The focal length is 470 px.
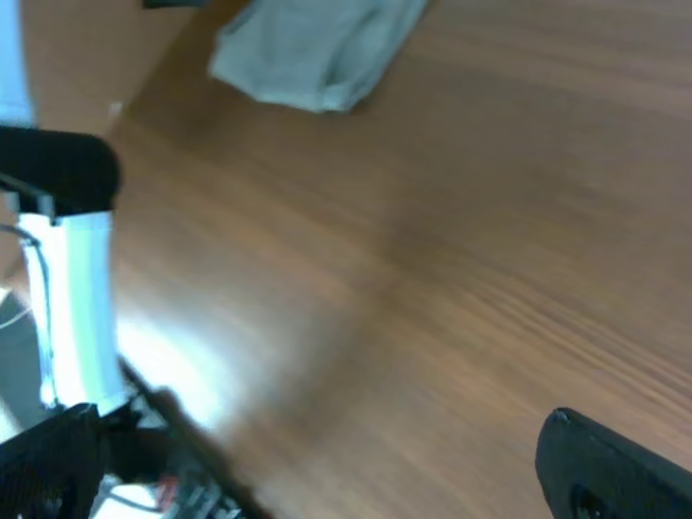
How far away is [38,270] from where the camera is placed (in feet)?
1.32

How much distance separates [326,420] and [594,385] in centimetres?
26.7

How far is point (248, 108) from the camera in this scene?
751mm

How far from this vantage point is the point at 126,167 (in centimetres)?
82.0

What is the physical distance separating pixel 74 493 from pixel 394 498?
434 mm

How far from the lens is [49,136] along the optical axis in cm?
34.8

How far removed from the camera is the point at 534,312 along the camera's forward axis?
0.48 metres

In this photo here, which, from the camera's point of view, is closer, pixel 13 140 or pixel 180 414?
pixel 13 140

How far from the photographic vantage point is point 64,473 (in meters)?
0.08

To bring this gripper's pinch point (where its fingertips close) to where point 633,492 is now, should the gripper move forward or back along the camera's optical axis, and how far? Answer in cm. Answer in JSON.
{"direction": "back", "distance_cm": 2.4}

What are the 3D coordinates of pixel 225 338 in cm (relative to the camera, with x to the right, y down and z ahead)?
(-15.8, 10.2, 60.3)

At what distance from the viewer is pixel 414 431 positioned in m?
0.48

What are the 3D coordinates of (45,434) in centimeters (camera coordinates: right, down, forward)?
(-4.9, 2.9, 7.4)

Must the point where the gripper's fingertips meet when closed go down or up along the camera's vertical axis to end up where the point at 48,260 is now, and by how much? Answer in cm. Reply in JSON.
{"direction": "up", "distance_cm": 3.4}

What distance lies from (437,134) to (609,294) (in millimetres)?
272

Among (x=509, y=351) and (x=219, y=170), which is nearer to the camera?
(x=509, y=351)

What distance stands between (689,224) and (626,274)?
0.07 m

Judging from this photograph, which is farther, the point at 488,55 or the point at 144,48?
the point at 144,48

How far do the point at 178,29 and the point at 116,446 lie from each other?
0.78 m

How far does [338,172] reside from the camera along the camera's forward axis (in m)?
0.63

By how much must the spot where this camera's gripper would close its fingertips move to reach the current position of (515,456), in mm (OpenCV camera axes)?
(160, 146, 341)

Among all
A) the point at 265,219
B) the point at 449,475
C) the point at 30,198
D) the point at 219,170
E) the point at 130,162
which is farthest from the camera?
the point at 130,162

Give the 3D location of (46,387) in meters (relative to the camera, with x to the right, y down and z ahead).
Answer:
(-0.293, 0.125, 0.440)

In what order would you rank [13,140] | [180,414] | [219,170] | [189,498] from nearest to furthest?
[13,140] → [189,498] → [180,414] → [219,170]

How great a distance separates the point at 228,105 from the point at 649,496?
0.80m

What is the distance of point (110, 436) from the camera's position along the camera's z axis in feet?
1.48

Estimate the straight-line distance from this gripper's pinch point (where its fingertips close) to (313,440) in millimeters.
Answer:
448
